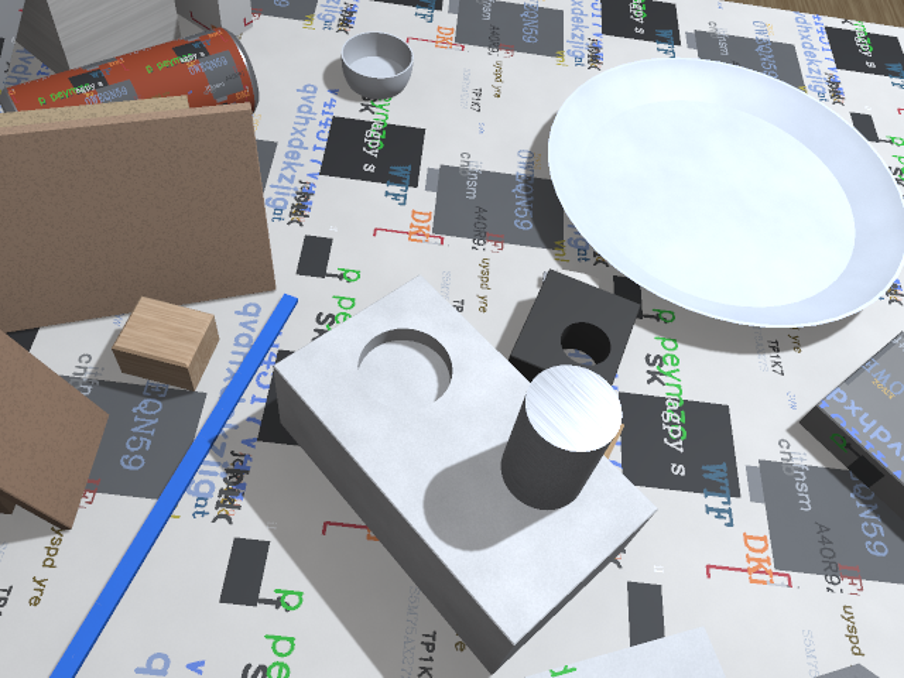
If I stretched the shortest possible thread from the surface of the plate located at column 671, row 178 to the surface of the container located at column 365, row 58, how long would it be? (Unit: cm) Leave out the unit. 10.1
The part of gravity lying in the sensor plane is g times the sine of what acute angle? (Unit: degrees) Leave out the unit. 34
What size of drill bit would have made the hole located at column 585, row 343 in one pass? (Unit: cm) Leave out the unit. 2.6
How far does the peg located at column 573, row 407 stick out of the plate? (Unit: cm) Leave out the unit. 5.5
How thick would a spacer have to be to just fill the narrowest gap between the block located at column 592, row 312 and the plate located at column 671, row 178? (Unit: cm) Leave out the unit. 1.5
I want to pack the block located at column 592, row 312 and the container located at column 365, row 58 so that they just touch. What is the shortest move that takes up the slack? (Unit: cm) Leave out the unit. 17.8
